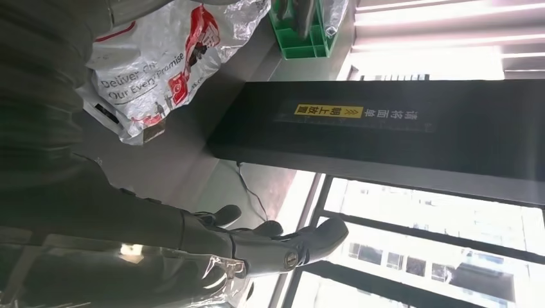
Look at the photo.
- depth reading for the point at (91, 149) (millimeters): 253
- deeper of the point at (290, 31) and the point at (146, 192): point at (290, 31)
